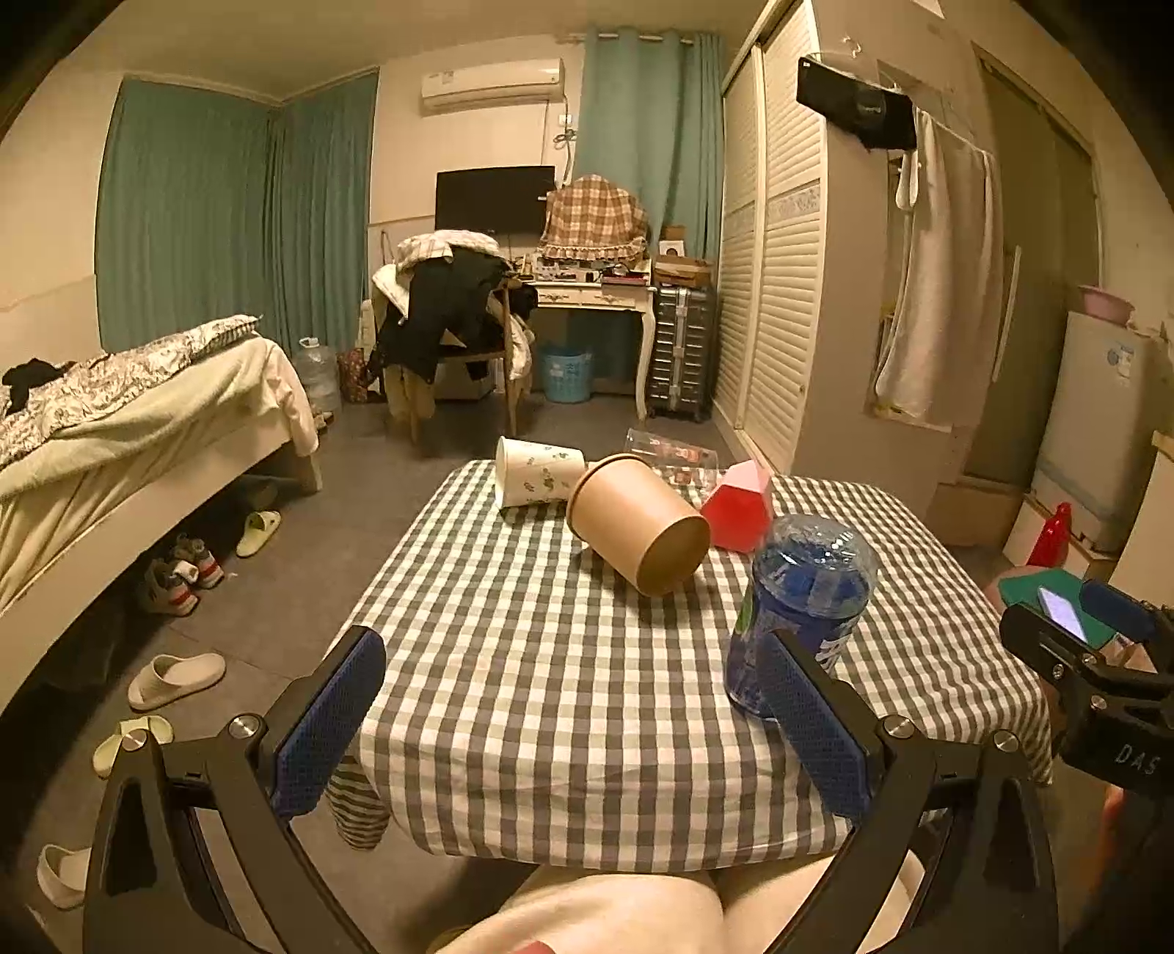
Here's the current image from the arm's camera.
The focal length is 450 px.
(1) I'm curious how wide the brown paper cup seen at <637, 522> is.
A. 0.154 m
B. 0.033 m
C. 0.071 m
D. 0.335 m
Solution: C. 0.071 m
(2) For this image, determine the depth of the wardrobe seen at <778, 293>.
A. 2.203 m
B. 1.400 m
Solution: B. 1.400 m
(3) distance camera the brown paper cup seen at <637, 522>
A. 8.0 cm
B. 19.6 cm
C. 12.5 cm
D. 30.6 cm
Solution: D. 30.6 cm
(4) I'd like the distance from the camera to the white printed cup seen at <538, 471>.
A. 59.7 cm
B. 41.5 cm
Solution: B. 41.5 cm
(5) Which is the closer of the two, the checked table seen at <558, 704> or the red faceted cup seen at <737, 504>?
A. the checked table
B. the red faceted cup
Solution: A. the checked table
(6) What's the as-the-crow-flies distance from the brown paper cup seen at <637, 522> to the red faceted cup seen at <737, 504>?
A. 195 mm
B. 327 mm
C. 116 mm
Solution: C. 116 mm
